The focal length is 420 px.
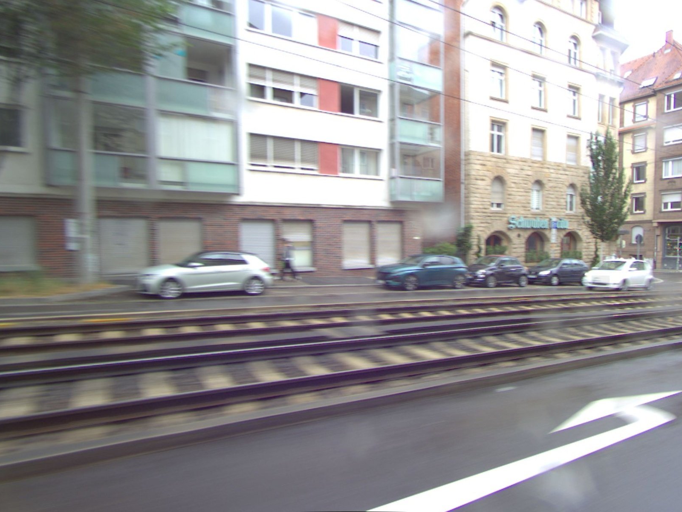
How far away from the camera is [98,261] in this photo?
1590cm

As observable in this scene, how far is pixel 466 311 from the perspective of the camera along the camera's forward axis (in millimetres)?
11687

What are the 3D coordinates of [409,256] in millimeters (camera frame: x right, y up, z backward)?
(3743, -20, -22584)

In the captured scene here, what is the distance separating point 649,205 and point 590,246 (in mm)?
19313

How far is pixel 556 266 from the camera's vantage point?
21.8m

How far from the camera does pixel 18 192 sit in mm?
14592

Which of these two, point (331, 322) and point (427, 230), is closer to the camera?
point (331, 322)

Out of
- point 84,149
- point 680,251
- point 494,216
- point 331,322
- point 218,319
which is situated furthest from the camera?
point 680,251

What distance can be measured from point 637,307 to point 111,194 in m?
18.1

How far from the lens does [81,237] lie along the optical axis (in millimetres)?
12911

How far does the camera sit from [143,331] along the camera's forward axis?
794 cm

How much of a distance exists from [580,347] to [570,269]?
17.0m

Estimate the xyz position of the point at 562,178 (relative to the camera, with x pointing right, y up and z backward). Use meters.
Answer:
(15.63, 5.24, -28.98)

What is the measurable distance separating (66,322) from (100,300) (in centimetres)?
436

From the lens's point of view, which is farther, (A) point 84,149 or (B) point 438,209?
(B) point 438,209

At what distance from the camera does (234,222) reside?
59.5 feet

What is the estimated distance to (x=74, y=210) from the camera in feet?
50.5

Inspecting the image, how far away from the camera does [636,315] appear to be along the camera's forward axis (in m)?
11.0

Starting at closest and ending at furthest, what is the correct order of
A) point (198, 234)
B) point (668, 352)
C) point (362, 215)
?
1. point (668, 352)
2. point (198, 234)
3. point (362, 215)

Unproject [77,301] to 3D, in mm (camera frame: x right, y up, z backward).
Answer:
(-7197, -1183, -11778)

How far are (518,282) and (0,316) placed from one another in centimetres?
1942

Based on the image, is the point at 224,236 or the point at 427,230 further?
the point at 427,230

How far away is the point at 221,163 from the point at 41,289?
7840 millimetres
